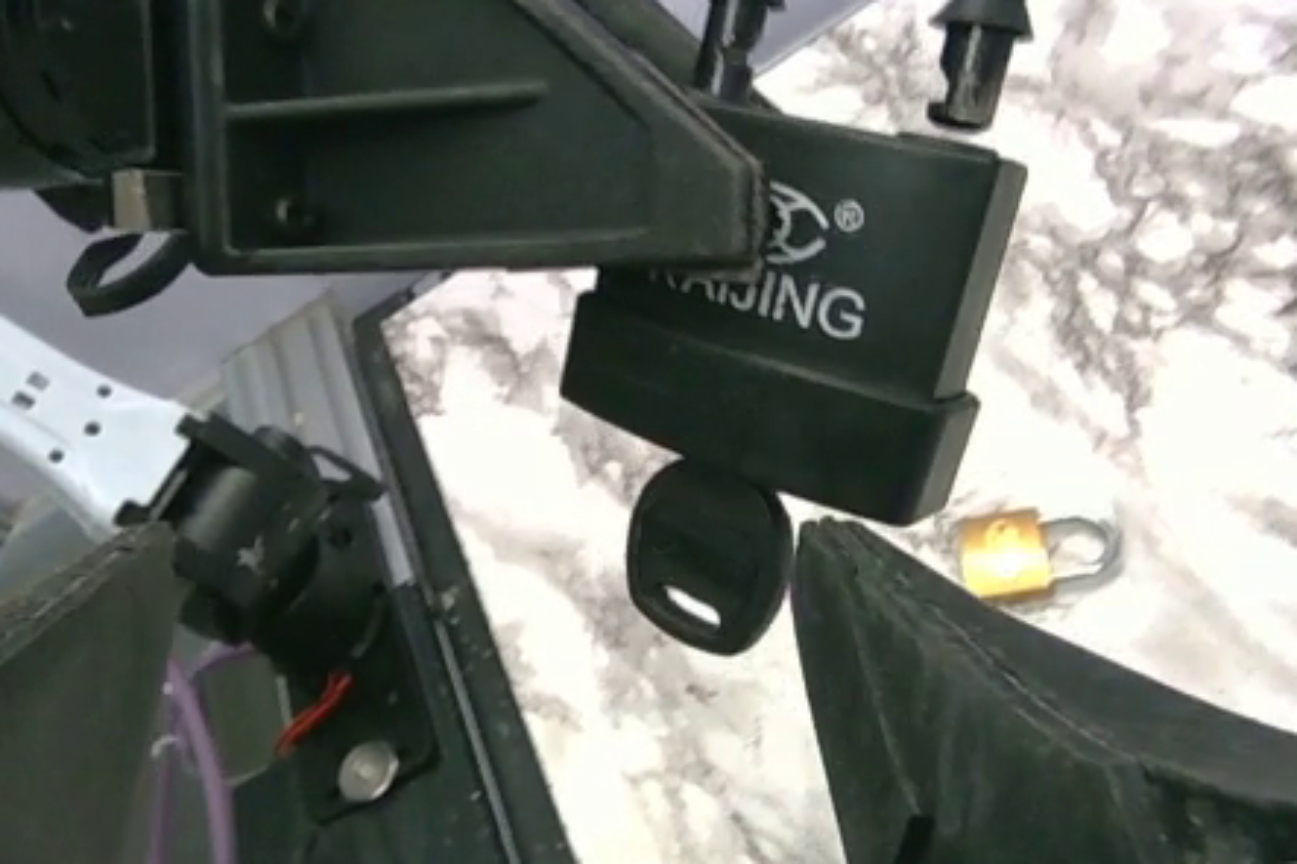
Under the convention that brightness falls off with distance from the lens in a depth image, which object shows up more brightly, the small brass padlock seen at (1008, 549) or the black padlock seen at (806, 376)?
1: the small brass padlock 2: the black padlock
2
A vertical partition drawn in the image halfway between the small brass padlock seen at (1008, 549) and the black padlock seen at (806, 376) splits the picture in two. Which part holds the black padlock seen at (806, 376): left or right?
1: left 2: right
1
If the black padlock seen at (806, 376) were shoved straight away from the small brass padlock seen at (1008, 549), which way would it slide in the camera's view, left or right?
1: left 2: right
1
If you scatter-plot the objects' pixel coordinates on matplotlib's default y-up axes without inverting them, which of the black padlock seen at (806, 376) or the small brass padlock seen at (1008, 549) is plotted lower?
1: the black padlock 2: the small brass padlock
1
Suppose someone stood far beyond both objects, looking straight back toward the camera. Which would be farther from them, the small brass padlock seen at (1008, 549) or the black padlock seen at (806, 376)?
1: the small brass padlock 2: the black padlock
2
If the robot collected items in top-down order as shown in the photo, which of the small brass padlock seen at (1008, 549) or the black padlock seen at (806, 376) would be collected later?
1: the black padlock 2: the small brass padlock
2
